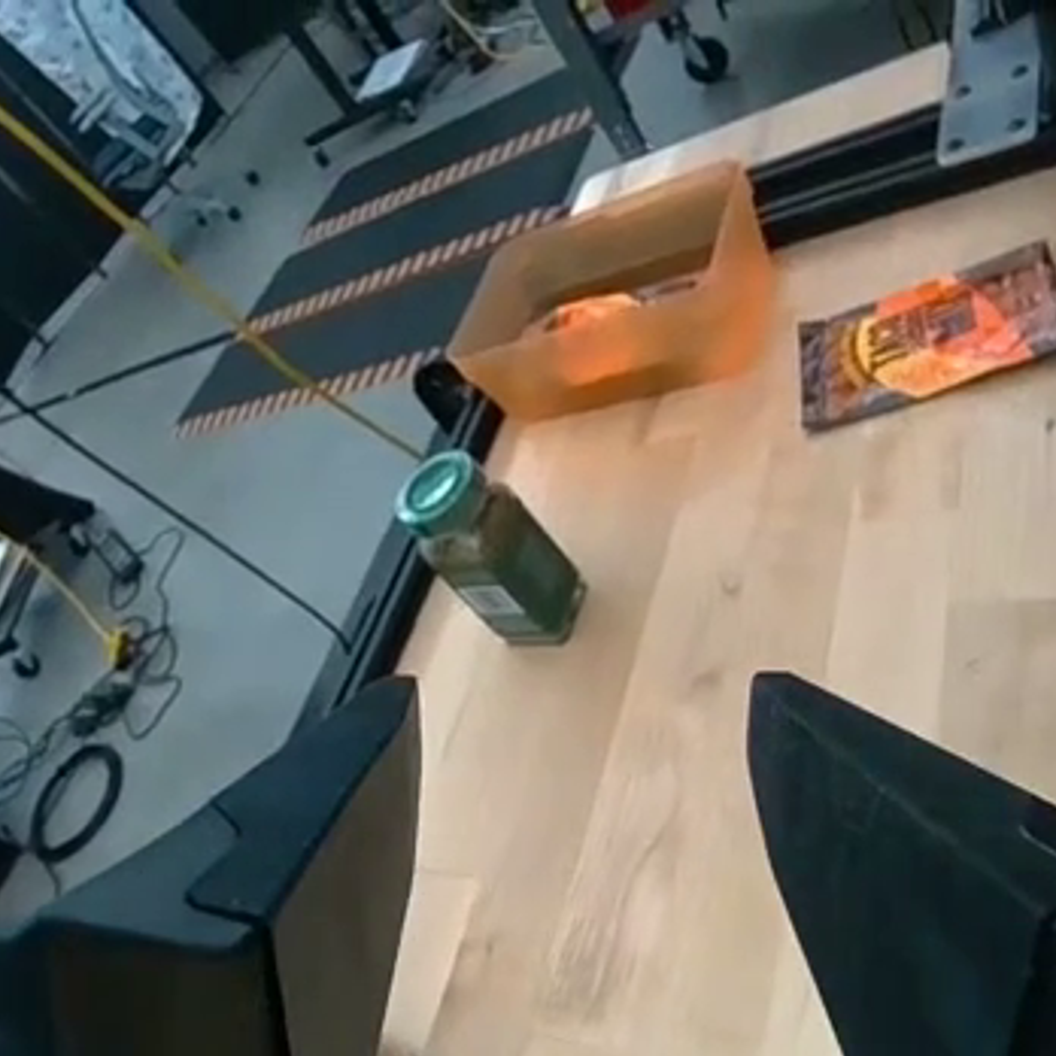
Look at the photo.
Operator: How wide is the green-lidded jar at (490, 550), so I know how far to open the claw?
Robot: 4.9 centimeters
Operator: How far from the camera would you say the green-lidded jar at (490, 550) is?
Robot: 46.7 centimeters
